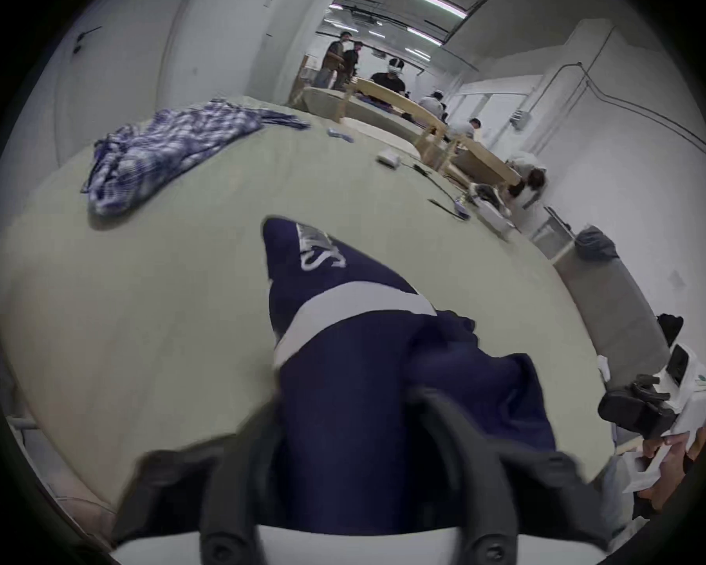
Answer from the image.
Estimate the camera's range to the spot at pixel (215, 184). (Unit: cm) 26.6 centimeters
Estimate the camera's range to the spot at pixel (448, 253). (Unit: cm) 39.2 centimeters
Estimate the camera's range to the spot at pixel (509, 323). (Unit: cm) 33.9 centimeters
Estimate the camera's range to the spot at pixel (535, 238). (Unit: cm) 248.5 centimeters
